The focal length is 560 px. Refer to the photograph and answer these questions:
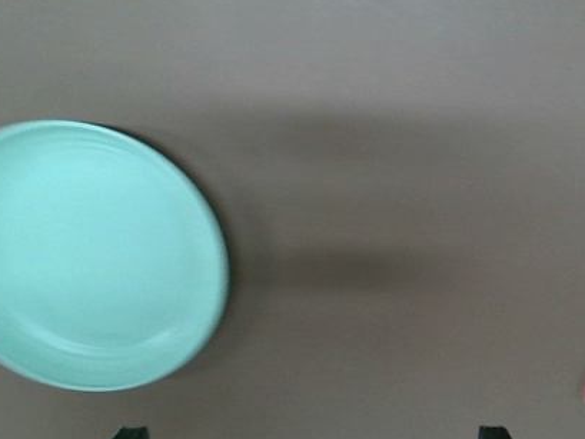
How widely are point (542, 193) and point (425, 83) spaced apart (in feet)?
0.381

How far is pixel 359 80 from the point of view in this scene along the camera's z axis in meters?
0.369

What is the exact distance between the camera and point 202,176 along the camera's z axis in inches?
15.68

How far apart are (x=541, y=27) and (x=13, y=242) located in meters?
0.394

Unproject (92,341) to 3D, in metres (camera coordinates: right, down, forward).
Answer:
(-0.150, 0.092, 0.434)

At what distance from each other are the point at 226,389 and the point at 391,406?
0.437 feet

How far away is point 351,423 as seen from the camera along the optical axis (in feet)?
1.472

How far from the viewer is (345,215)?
39.7 cm

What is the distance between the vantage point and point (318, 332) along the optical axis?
426 millimetres

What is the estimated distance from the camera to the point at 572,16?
345mm

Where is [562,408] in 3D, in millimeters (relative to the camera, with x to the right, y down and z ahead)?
(222, 155, 430)

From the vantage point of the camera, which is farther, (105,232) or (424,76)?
(105,232)

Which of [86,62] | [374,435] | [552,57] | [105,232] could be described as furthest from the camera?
[374,435]

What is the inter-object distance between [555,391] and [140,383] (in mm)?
324

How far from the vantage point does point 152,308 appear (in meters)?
0.422

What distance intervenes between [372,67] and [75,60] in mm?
196

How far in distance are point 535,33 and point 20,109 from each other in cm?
34.8

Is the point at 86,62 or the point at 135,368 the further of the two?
the point at 135,368

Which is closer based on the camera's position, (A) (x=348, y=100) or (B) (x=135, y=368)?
(A) (x=348, y=100)

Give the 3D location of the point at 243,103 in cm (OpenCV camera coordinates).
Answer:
(-3.2, -7.8, 38.1)

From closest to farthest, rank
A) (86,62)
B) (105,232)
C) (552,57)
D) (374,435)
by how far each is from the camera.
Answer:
1. (552,57)
2. (86,62)
3. (105,232)
4. (374,435)

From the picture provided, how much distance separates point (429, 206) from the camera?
1.281ft

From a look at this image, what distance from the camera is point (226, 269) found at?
398 mm
